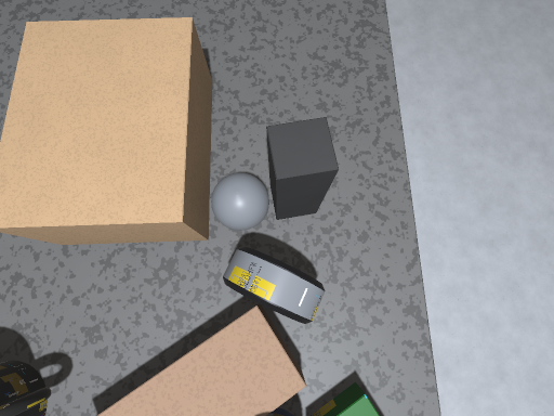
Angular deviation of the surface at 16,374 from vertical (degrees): 1
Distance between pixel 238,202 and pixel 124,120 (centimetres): 11.5
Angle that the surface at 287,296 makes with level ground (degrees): 19
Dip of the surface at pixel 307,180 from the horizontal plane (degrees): 90
